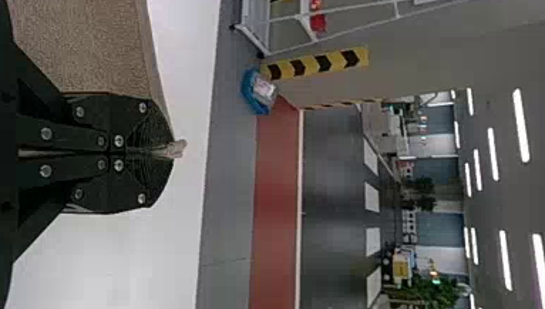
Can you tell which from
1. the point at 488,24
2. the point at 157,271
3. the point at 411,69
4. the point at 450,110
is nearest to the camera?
the point at 157,271

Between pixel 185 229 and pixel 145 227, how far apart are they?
0.208 ft

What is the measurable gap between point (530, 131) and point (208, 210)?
553.1 centimetres

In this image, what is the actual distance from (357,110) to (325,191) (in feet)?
9.729

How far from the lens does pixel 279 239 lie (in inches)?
100.23

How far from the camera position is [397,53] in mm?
1955

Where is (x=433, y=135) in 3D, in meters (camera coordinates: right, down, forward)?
(6.932, -0.799, 13.165)

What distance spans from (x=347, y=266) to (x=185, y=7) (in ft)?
15.758

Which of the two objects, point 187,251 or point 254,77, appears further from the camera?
point 254,77

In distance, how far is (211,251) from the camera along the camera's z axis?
1707 millimetres

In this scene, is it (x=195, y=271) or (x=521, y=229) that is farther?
(x=521, y=229)

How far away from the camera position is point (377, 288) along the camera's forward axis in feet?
23.162

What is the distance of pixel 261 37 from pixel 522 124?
524.4 cm

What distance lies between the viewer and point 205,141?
44.8 cm

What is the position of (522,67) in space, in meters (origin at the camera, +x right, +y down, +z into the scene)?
(1.702, -0.590, 2.051)

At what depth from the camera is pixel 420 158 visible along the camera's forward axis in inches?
538.99

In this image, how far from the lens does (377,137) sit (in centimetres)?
778.9

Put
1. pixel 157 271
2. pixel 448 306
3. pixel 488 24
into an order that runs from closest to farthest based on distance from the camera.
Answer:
pixel 157 271 < pixel 488 24 < pixel 448 306

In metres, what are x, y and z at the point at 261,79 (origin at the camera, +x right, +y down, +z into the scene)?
(-0.079, -0.527, 2.153)

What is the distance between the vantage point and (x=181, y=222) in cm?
39.8

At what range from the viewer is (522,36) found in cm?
172.7

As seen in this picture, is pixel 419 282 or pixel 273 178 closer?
pixel 273 178

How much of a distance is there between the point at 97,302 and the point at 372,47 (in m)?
2.069
